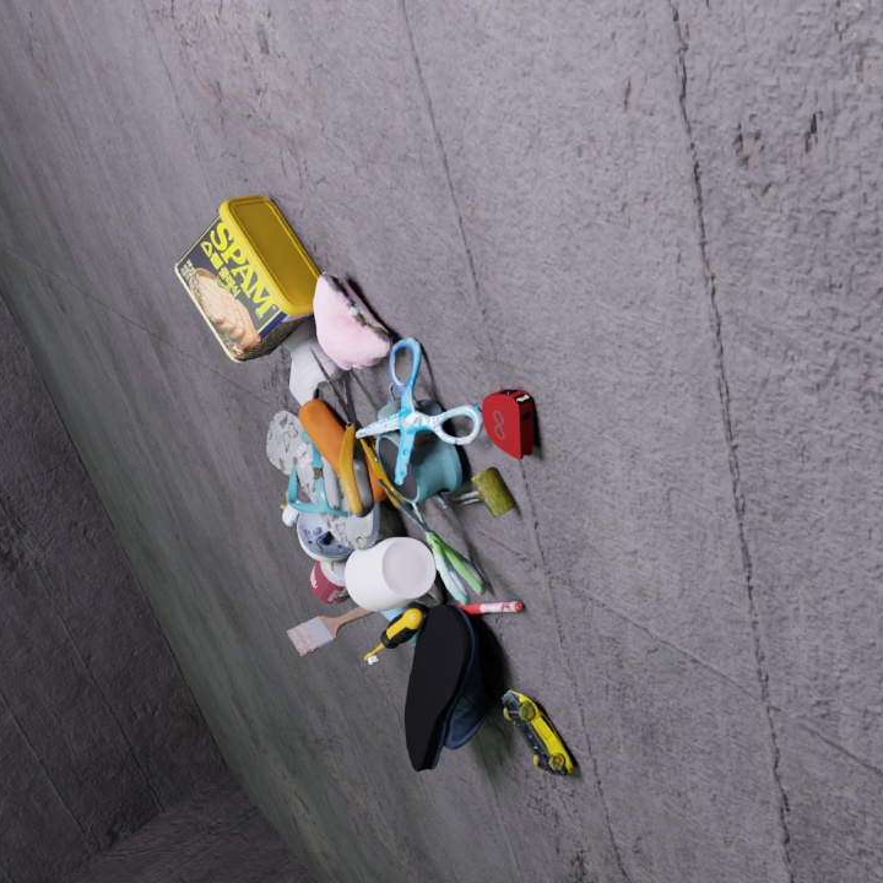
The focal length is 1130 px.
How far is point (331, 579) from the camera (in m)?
1.440
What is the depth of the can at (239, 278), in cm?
114.0
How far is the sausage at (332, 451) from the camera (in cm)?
125.1
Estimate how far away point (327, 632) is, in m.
1.398
